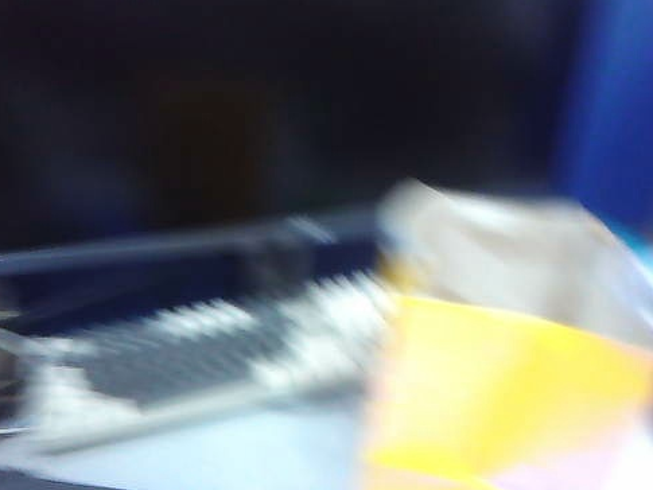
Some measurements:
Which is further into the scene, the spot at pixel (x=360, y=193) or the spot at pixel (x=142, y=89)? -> The spot at pixel (x=360, y=193)
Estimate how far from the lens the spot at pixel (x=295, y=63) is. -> Around 52.3 centimeters
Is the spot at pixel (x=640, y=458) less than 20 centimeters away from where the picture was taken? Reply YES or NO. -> NO
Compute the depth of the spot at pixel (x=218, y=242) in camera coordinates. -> Around 56.0 centimeters
